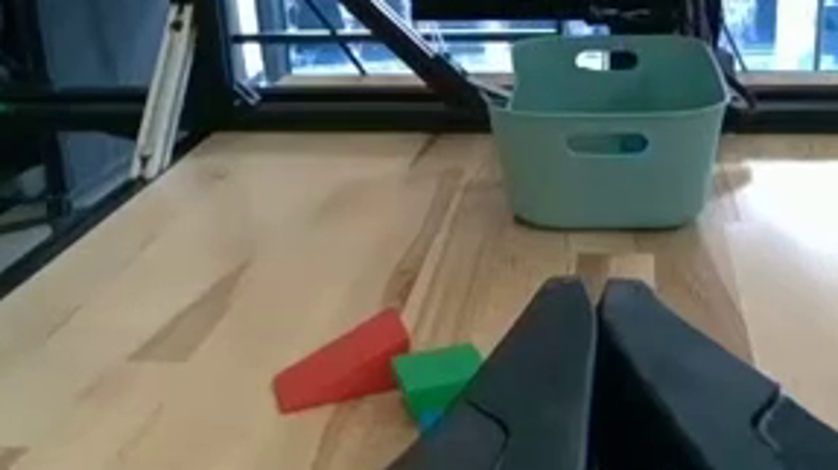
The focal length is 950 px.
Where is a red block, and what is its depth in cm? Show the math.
Position in the image: (346, 372)
Endpoints: (288, 410), (409, 338)
Span in pixels = sqrt((409 - 288)**2 + (410 - 338)**2) = 141 px
Real span ~ 6.1 cm
Depth = focal length * real span / span in pixels = 950 * 6.1 / 141 = 41.1 cm
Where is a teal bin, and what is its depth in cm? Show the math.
Position in the image: (611, 124)
Endpoints: (494, 132), (719, 132)
Span in pixels = 719 - 494 = 225 px
Real span ~ 13.4 cm
Depth = focal length * real span / span in pixels = 950 * 13.4 / 225 = 56.6 cm
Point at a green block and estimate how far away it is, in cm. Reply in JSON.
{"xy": [436, 372], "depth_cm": 40.8}
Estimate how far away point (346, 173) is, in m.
0.700
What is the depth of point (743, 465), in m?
0.064
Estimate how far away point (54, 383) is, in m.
0.446
